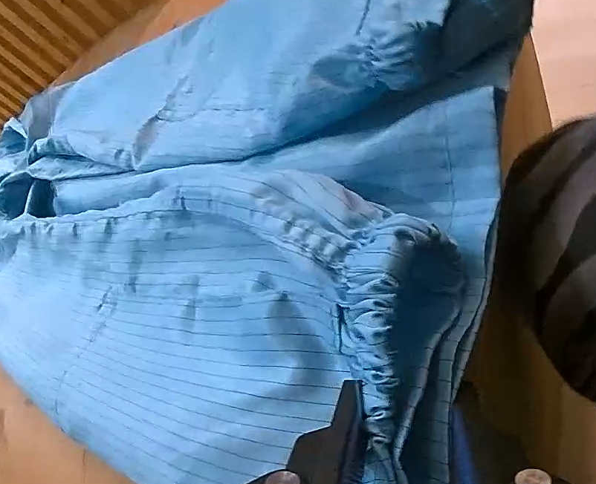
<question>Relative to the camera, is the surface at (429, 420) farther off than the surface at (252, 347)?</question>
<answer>no</answer>
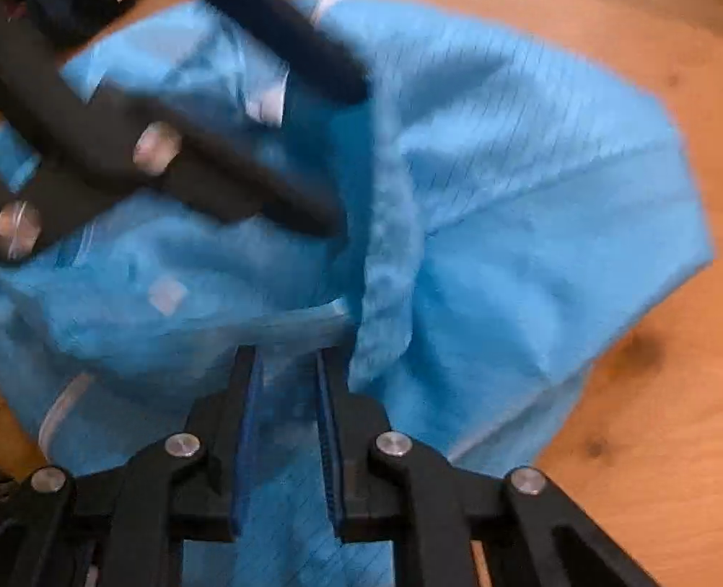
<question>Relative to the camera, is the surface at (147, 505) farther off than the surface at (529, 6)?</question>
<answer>no</answer>
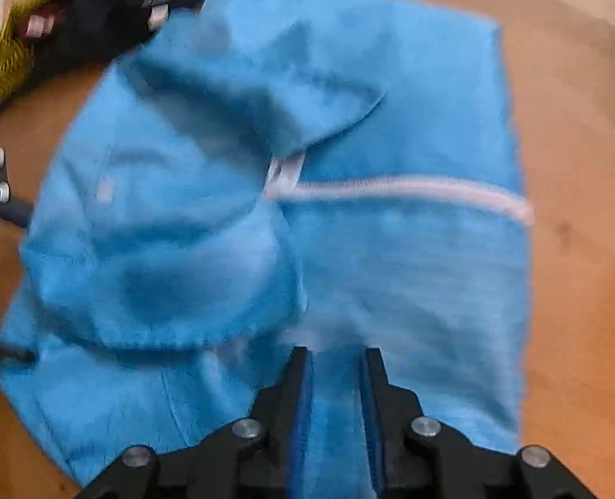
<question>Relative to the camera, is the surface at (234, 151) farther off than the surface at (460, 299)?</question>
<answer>yes</answer>
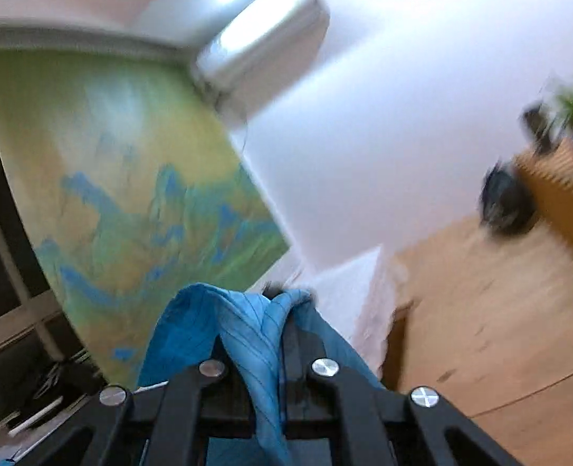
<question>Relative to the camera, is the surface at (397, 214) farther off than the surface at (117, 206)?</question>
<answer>yes</answer>
